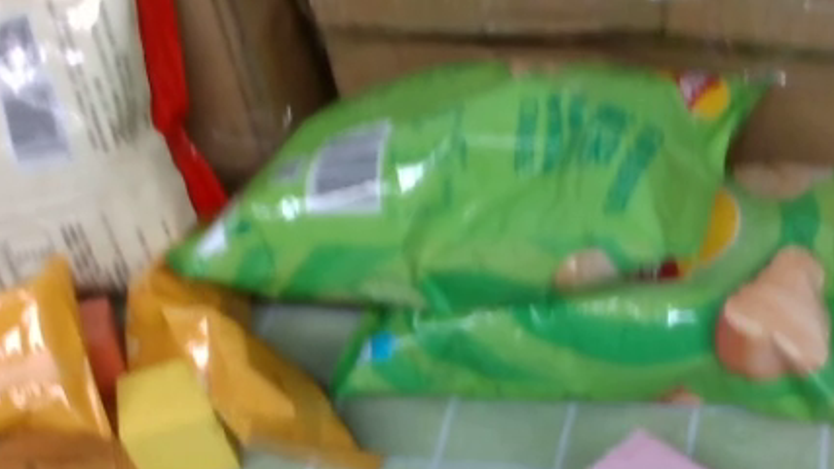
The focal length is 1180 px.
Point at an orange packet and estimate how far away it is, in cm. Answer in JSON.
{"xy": [265, 397], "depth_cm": 41.3}
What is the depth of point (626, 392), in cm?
43.6
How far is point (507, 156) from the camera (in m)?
0.407
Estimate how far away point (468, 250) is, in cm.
41.1
